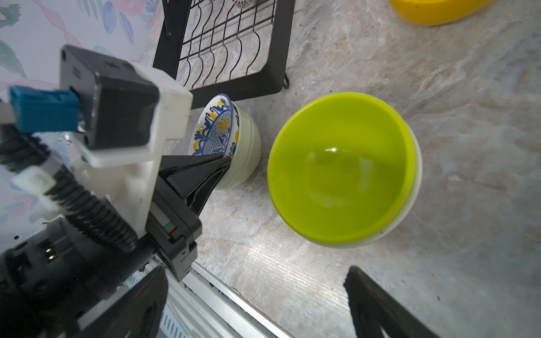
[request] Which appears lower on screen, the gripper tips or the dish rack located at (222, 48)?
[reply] The gripper tips
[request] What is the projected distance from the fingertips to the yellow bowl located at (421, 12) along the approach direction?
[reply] Around 15.3 cm
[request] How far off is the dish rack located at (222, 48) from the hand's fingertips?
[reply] Around 41.3 cm
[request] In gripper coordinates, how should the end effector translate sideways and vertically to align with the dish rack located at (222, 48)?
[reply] 7.7 cm left; 12.0 cm up
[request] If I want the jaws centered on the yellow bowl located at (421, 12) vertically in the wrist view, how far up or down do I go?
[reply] 13.0 cm up
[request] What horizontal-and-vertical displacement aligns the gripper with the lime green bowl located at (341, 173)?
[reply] 8.1 cm right; 0.0 cm up
